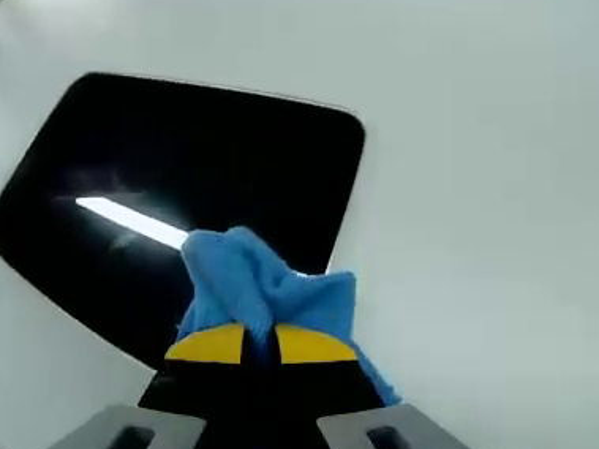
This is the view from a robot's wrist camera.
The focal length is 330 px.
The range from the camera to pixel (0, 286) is 15.2 centimetres.
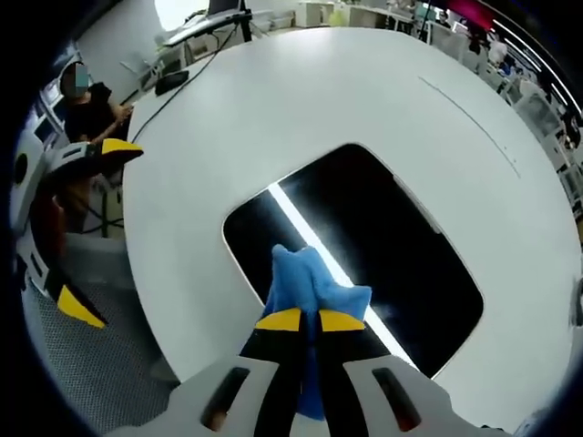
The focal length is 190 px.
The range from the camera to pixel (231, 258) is 15.0 centimetres.
